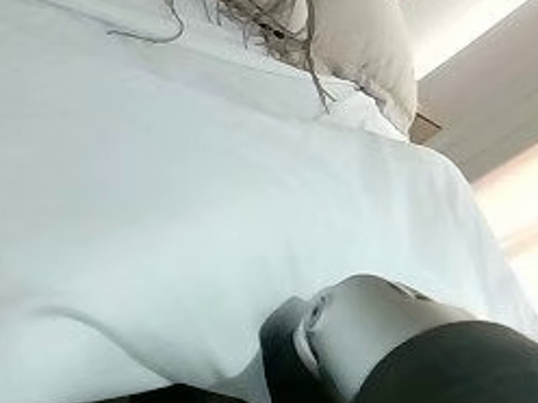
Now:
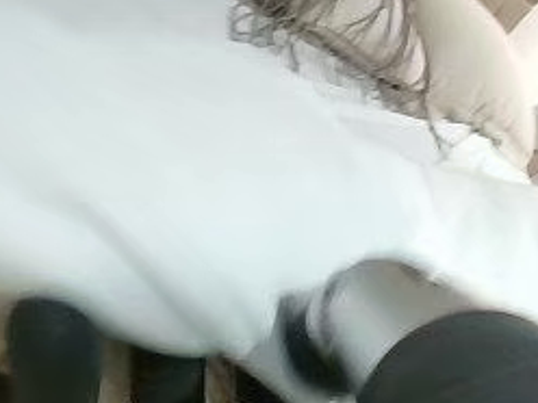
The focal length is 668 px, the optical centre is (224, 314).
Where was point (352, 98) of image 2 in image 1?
[232, 41]
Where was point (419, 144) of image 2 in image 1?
[302, 95]
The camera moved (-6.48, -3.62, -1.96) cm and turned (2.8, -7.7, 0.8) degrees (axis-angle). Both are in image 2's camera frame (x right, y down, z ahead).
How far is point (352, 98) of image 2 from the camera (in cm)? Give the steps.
In image 1: (232, 41)
Lens distortion: small
With the camera's turn undone = (232, 41) rotated by (-2.8, 7.7, -0.8) degrees = (318, 75)
Shift in x = 318 - 352 = -34 px
Pixels from centre = 318 - 224 = 94 px
Depth = (focal length * move right - pixels from centre * move ahead) / shift = (668 * (-6.48) - 94 * (-1.96)) / (-34) = (-4328.64 - (-184.24)) / (-34) = -4144.4 / (-34) = 121.9 cm
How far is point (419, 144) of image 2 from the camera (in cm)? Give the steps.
In image 1: (302, 95)
Lens distortion: small
With the camera's turn undone = (302, 95) rotated by (-2.8, 7.7, -0.8) degrees = (390, 124)
Shift in x = 390 - 419 = -29 px
Pixels from centre = 390 - 224 = 166 px
Depth = (focal length * move right - pixels from centre * move ahead) / shift = (668 * (-6.48) - 166 * (-1.96)) / (-29) = (-4328.64 - (-325.36)) / (-29) = -4003.28 / (-29) = 138.0 cm
